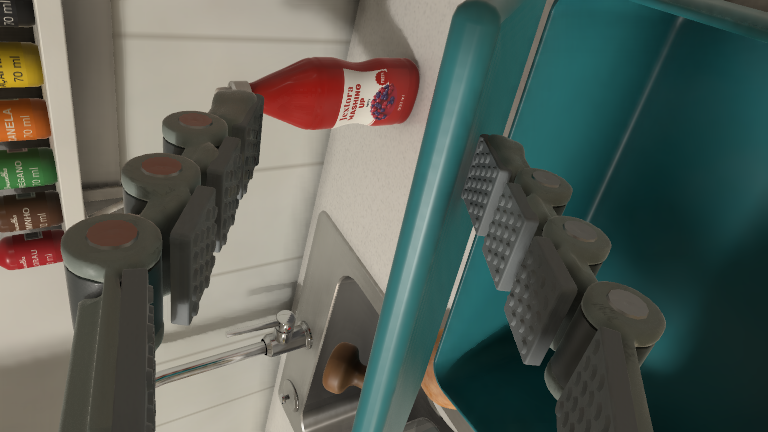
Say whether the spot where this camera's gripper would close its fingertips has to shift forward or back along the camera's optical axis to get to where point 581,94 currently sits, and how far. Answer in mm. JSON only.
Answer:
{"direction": "forward", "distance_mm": 204}

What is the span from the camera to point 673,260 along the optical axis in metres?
0.392

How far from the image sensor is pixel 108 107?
611 mm

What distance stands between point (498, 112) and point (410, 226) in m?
0.090

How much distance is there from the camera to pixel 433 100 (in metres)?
0.135

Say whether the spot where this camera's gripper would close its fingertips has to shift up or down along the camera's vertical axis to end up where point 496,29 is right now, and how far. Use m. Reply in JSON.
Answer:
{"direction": "up", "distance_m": 0.031}

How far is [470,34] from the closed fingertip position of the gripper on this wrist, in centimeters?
4.7

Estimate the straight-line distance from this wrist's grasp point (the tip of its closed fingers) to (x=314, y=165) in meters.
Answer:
0.692

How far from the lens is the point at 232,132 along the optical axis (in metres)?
0.134

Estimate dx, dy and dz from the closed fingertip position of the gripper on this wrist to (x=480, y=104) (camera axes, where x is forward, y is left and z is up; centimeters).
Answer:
(-1.2, -2.9, 1.7)

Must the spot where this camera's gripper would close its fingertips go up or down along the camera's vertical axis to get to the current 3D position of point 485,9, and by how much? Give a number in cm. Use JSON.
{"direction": "up", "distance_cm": 3.5}

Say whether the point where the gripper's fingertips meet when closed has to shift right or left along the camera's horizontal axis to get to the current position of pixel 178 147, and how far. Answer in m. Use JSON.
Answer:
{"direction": "left", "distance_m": 0.044}

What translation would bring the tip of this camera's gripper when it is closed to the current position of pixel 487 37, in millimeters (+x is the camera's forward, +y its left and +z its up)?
(-27, -28, 29)

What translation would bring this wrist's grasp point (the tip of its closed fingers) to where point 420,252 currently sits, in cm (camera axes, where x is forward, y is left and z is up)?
(0.5, -1.5, -2.2)

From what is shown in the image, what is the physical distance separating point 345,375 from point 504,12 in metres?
0.158

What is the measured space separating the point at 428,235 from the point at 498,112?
89 millimetres

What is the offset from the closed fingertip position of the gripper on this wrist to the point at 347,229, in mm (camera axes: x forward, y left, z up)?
(656, 51, -32)

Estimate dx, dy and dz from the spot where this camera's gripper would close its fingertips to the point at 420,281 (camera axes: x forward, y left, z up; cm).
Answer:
(1.1, -1.5, -3.1)

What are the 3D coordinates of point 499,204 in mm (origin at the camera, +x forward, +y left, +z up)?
(138, -30, 3)

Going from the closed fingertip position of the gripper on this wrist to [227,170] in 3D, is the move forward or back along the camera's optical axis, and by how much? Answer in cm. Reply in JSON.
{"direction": "back", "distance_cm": 3.2}
